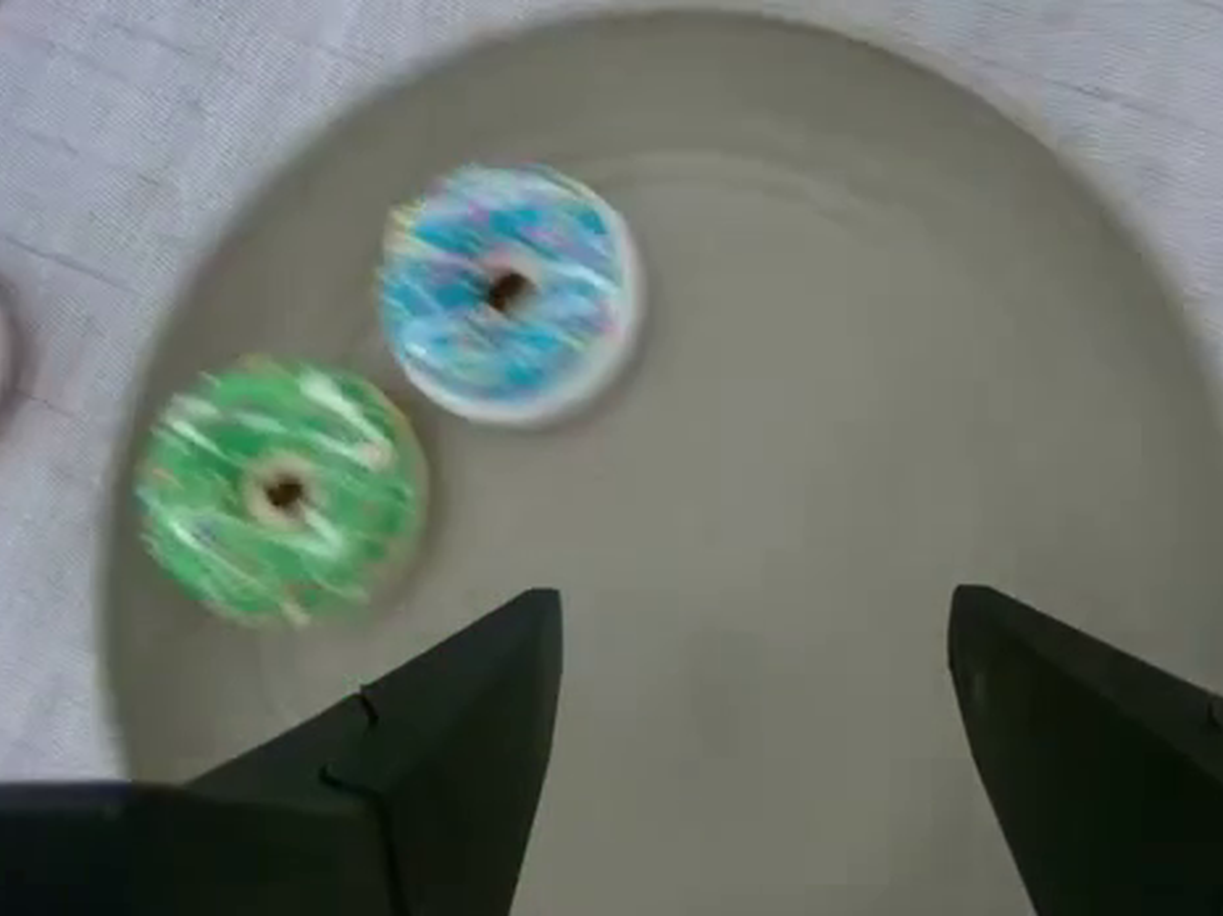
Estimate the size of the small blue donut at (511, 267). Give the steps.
Physical size ≈ 4.7 cm
Edge pixels: (382, 294), (637, 294)
Size in the image = 637 − 382 = 255 px
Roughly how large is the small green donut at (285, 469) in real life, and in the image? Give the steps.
Physical size ≈ 5.0 cm
Edge pixels: (138, 492), (424, 492)
Size in the image = 424 − 138 = 286 px
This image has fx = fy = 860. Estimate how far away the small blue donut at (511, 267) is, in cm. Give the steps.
Depth = focal length × physical size ÷ size in the image = 860 × 4.7 ÷ 255 = 15.9 cm
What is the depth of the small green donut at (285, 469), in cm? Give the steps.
Depth = focal length × physical size ÷ size in the image = 860 × 5.0 ÷ 286 = 15.0 cm
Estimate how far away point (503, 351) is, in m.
0.15
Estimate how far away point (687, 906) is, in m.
0.15
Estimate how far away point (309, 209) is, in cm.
16.3
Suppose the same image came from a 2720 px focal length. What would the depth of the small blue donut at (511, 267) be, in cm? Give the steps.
Depth = focal length × physical size ÷ size in the image = 2720 × 4.7 ÷ 255 = 50.1 cm
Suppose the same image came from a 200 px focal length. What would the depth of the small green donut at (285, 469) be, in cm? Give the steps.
Depth = focal length × physical size ÷ size in the image = 200 × 5.0 ÷ 286 = 3.5 cm
